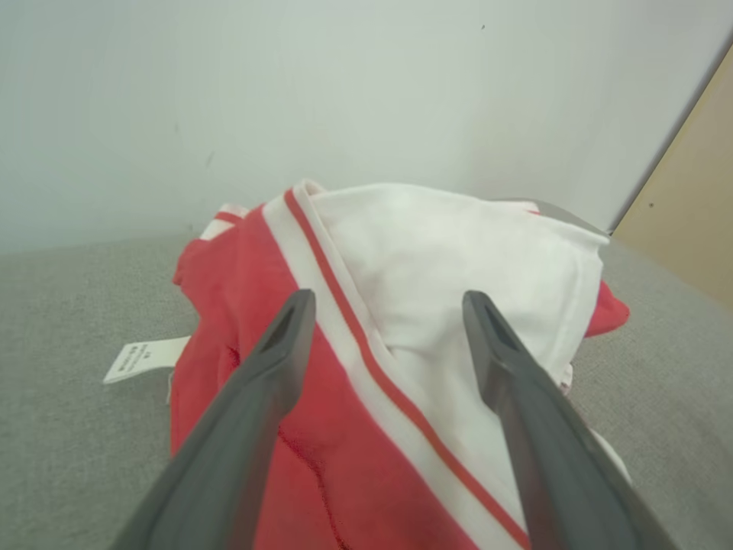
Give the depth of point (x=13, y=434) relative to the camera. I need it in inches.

6.3 in.

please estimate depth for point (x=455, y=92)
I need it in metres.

0.557 m.

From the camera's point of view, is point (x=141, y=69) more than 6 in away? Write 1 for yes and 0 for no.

1

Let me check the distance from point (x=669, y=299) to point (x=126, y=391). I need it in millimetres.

539 mm.

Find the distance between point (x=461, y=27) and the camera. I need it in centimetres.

49.8 cm.

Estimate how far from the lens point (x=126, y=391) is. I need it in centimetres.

18.8 cm.

